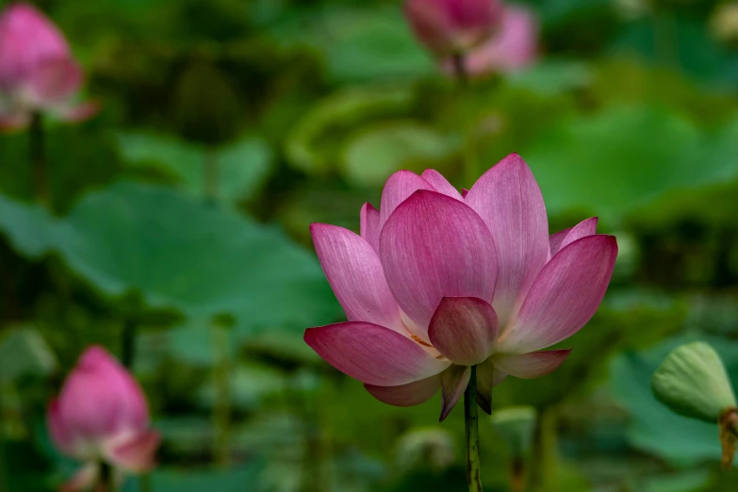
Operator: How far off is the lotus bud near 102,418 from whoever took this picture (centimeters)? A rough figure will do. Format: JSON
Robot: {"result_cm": 140}
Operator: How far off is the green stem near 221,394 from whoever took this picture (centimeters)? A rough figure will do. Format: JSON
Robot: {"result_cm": 211}
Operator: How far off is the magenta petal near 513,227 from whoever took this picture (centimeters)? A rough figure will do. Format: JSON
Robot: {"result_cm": 98}
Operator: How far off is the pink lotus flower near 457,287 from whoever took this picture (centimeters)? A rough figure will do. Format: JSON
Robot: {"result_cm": 97}
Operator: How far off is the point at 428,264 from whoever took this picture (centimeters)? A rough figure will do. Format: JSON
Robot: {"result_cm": 96}
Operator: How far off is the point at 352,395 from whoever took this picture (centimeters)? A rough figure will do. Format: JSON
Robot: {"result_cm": 205}
